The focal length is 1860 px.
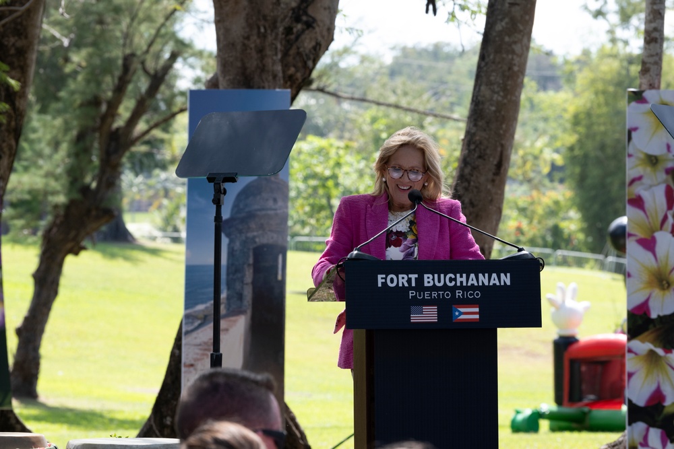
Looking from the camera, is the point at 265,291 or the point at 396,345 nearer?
the point at 396,345

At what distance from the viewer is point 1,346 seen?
12547mm

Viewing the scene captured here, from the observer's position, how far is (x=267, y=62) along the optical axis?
500 inches

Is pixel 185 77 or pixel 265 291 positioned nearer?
pixel 265 291

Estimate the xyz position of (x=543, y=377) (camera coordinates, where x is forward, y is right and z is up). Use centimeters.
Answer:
(4359, 483, -358)

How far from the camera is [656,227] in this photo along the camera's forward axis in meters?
10.8

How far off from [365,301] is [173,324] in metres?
52.1

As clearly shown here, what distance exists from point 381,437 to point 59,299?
188 ft

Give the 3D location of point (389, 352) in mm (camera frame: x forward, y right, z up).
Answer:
(6059, 172, -416)

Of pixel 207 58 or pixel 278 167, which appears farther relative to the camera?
pixel 207 58

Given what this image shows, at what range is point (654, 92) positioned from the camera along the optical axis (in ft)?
34.4

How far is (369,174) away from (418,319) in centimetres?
7098

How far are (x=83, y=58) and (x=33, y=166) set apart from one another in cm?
305

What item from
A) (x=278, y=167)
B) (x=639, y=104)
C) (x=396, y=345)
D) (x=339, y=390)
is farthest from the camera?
(x=339, y=390)

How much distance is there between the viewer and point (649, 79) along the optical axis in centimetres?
1293

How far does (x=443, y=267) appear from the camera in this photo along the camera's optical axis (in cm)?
595

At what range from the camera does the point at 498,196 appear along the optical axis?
12.6m

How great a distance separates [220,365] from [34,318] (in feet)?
73.7

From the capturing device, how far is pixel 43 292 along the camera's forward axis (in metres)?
28.5

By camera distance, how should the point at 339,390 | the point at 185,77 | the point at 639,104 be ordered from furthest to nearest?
the point at 339,390 → the point at 185,77 → the point at 639,104

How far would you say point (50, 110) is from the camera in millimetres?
29344

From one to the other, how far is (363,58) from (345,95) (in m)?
8.95

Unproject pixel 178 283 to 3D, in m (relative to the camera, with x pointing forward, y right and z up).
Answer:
(71.62, -6.10, -2.28)
